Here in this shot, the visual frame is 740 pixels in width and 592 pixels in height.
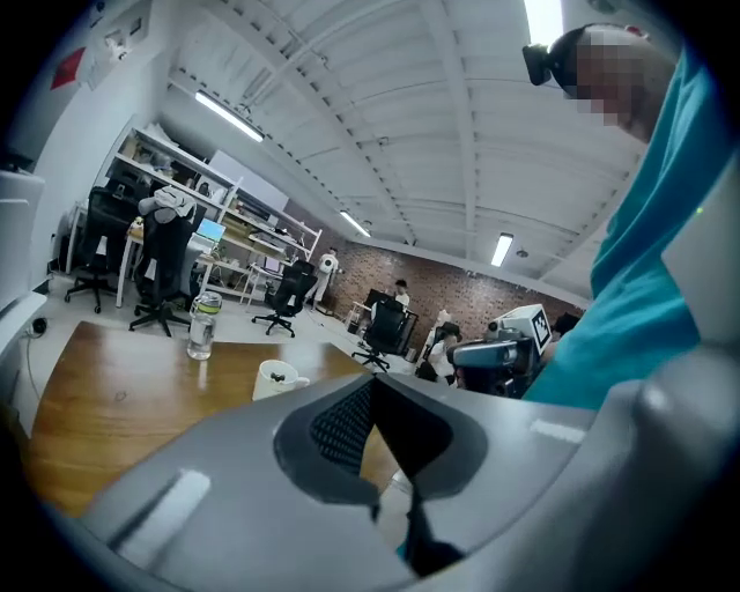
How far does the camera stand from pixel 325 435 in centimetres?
6.2

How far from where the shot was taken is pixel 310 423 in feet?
0.183

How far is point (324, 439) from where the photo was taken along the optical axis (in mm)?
61

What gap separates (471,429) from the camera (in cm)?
4.7

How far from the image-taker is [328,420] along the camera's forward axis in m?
0.065

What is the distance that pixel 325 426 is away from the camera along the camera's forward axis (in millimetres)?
63

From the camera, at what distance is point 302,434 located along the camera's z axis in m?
0.051

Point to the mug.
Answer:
(274, 385)
